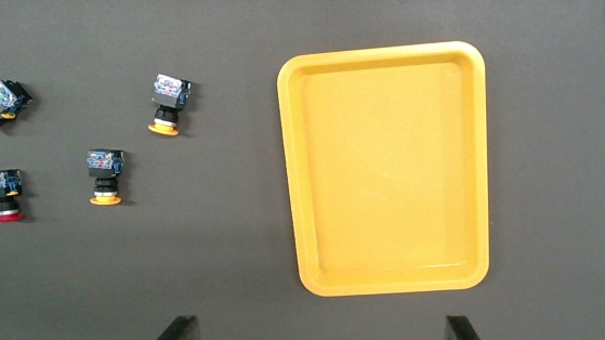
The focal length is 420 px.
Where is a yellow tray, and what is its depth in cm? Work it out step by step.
Pixel: (383, 125)
Edges: (379, 48), (394, 292)
Size in the image = √((394 - 379)² + (292 - 48)²) = 244 px
Real size ≈ 33.3 cm
Distance = focal length · real size / size in the image = 420 · 33.3 / 244 = 57.3 cm
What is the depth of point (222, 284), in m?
0.64
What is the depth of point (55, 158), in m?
0.62
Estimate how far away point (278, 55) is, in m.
0.56
